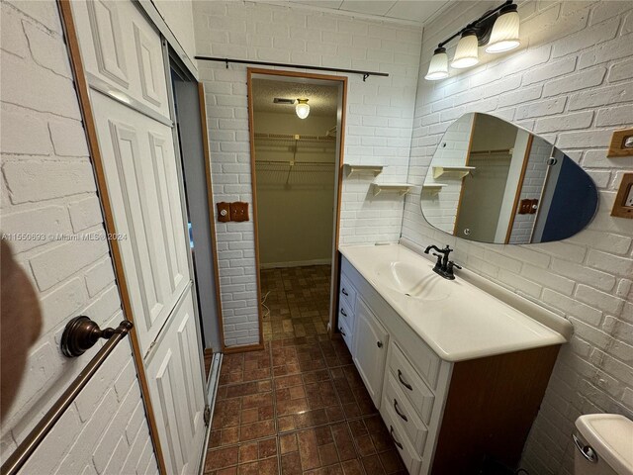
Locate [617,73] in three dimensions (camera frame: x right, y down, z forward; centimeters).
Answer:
(101, -55, 86)

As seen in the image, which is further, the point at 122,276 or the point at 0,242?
the point at 122,276

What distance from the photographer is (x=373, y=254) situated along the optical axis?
1910 millimetres

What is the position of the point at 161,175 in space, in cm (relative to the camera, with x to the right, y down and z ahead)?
(-59, -24, 98)

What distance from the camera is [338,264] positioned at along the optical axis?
2.10m

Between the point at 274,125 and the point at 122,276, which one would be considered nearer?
the point at 122,276

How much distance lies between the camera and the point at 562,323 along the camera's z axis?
1.02 m

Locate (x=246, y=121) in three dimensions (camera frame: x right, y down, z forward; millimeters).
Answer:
(-454, -757, 1664)

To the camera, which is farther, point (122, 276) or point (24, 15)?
point (122, 276)

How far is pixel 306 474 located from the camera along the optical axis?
1308 mm

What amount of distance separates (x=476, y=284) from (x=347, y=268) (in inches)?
32.5

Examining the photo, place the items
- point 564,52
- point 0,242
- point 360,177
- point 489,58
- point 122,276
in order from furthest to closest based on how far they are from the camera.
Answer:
point 360,177 → point 489,58 → point 564,52 → point 122,276 → point 0,242

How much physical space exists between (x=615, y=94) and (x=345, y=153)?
1.30 metres

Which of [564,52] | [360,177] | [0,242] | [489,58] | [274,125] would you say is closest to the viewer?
[0,242]

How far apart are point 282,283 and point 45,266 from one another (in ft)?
9.72

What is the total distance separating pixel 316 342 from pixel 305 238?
6.08 feet

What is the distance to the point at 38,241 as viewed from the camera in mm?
422

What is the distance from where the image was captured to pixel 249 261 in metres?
1.94

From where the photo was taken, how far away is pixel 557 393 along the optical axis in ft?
3.47

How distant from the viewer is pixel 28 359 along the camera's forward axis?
0.39 m

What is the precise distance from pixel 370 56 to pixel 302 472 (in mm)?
2517

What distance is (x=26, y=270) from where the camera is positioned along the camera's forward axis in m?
0.40

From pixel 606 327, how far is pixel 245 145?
1929 mm
